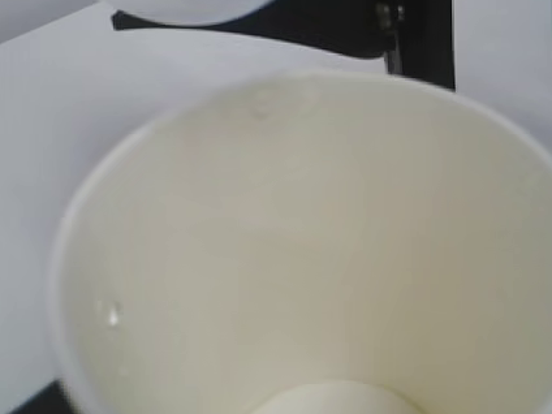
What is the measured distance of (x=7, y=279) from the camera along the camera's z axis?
0.241 metres

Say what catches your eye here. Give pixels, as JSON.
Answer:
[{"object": "cup", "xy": [335, 276]}]

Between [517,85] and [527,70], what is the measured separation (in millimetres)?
16

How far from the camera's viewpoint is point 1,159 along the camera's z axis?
0.292 meters

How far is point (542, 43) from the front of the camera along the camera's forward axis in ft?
1.169

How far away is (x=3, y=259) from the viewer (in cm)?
24.8

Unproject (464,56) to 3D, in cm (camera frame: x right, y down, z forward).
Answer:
(10.5, -8.4, 34.9)

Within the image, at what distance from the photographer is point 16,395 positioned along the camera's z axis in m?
0.207

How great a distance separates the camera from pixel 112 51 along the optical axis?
36.1 centimetres

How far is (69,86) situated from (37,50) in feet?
0.147

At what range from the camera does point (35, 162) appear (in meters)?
0.291

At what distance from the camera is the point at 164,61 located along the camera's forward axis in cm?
35.2

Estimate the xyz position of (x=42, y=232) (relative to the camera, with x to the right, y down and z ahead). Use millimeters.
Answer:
(-90, 10, 258)

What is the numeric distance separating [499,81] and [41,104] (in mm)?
234
